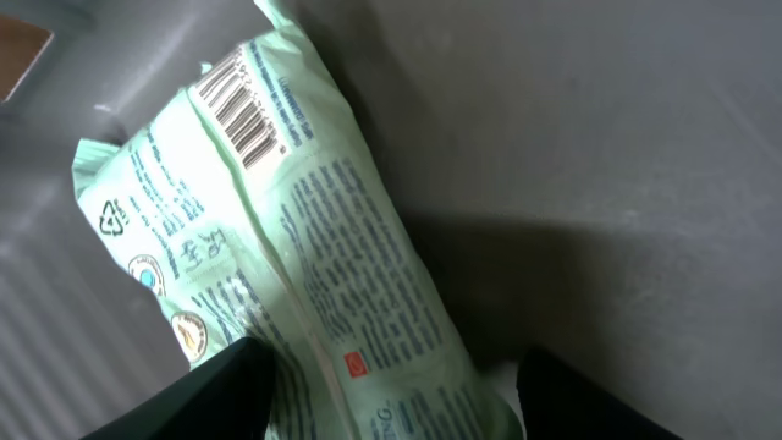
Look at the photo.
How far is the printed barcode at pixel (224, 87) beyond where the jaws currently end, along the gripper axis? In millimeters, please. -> I'd say 17 mm.
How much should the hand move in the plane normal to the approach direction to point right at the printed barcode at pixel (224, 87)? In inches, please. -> It's 1.4 in left and 2.4 in up in the gripper's frame.
